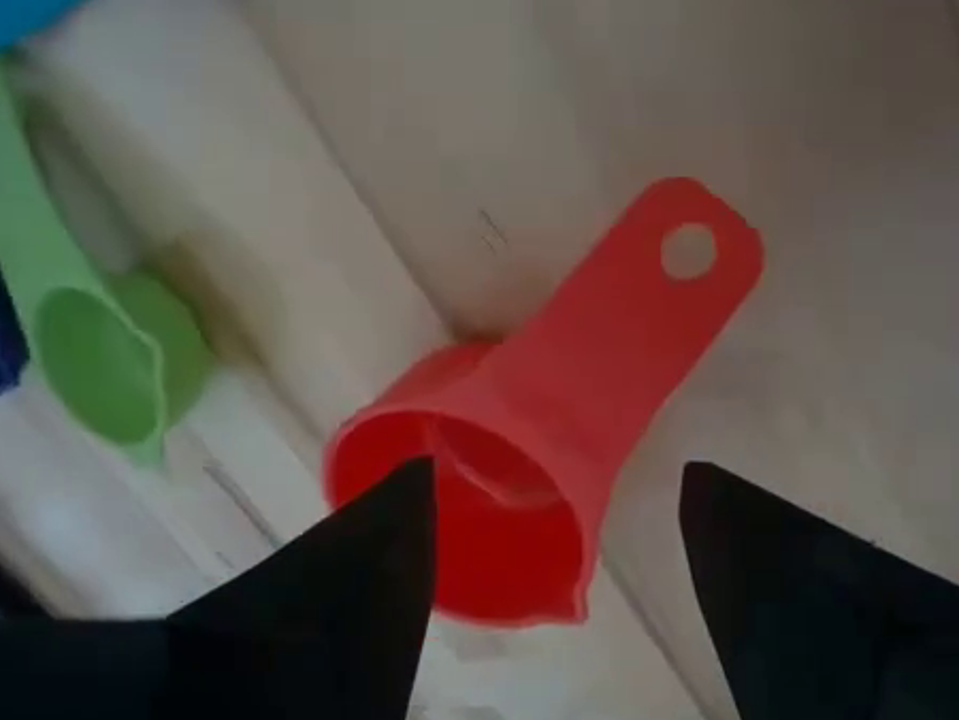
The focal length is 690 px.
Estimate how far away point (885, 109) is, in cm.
13.2
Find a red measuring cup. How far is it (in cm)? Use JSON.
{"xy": [529, 407], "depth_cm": 13.4}
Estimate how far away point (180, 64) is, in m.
0.180
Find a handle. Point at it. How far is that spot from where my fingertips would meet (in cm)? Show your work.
Where the fingertips would meet: pixel (576, 500), depth: about 11.0 cm
Handle: pixel (584, 371), depth: about 13.4 cm
Ahead = object depth - fingertip depth = 13.4 - 11.0 = 2.4 cm
Right of the fingertips: about 0.4 cm
Down from the fingertips: about -2.1 cm
Distance = sqrt(ahead^2 + right^2 + down^2) = sqrt(2.4^2 + 0.4^2 + (-2.1)^2) = 3.2 cm
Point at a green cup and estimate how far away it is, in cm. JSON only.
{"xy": [111, 365], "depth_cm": 22.7}
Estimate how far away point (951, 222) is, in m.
0.138
